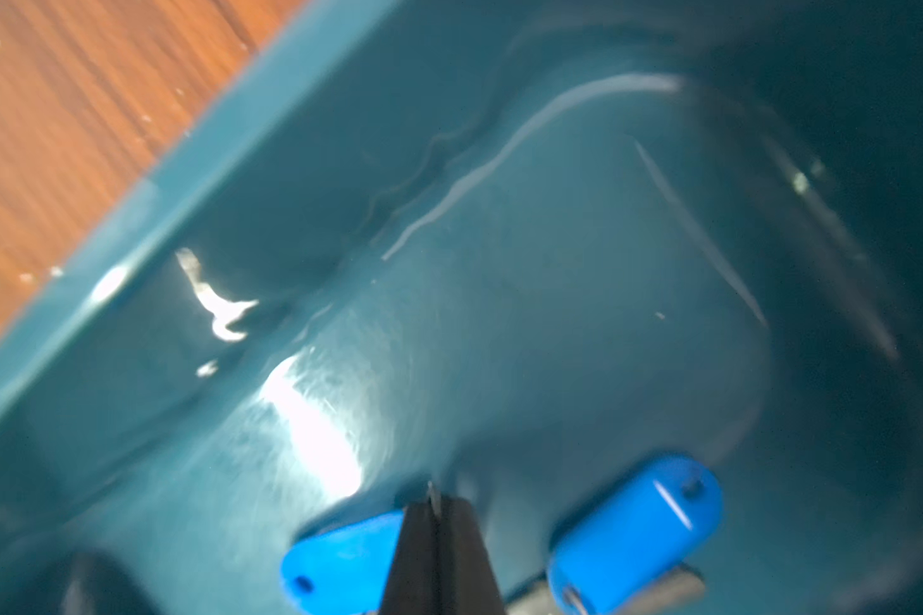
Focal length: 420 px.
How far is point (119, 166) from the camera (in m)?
0.111
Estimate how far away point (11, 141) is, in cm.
11.1
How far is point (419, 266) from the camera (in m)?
0.105
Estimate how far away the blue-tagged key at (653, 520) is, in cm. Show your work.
Physical size ≈ 5.0 cm
Opposite edges: (559, 603), (709, 472)
Size in the image = sqrt((709 - 559)^2 + (603 - 472)^2) = 199 px
Depth = focal length * physical size / size in the image = 420 * 5.0 / 199 = 10.6 cm
